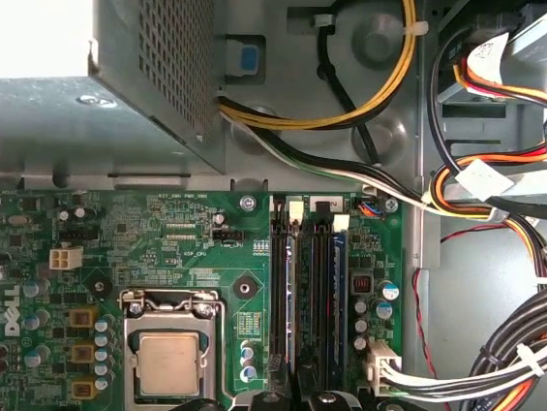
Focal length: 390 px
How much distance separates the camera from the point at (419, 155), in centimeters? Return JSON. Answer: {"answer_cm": 20.7}
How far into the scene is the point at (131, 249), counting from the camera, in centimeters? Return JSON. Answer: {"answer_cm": 19.6}
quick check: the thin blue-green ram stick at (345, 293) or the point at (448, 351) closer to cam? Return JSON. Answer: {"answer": "thin blue-green ram stick at (345, 293)"}
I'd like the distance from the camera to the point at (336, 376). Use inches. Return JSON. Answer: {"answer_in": 7.2}
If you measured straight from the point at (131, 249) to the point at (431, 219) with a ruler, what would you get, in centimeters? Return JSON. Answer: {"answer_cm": 15.8}
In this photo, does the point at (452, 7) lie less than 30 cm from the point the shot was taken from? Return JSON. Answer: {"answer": true}
